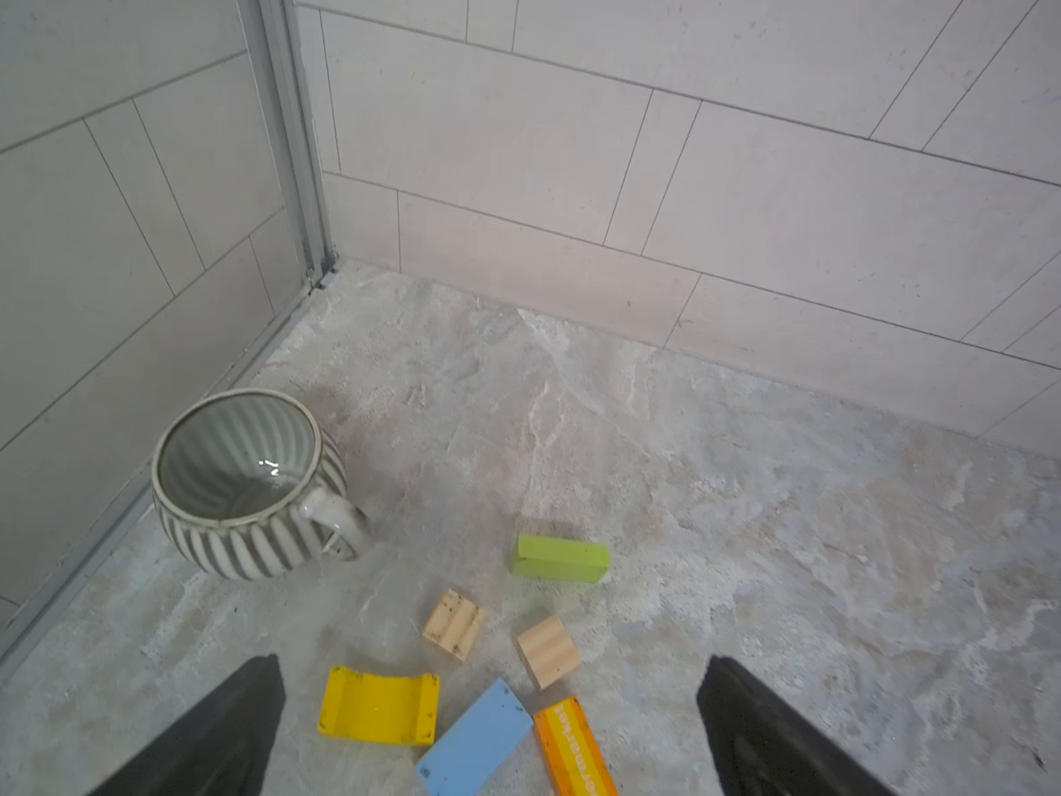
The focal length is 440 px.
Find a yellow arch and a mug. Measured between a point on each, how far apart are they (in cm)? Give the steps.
Yellow arch: at (377, 704), depth ≈ 24.4 cm
Mug: at (248, 483), depth ≈ 29.9 cm
Difference across the image ≈ 14.6 cm
Depth difference = 29.9 − 24.4 = 5.5 cm
Straight-line distance = √(difference across the image² + depth difference²) = √(14.6² + 5.5²) = 15.6 cm
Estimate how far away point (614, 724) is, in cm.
26.3
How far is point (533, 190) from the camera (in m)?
0.416
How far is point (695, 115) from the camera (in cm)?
34.7
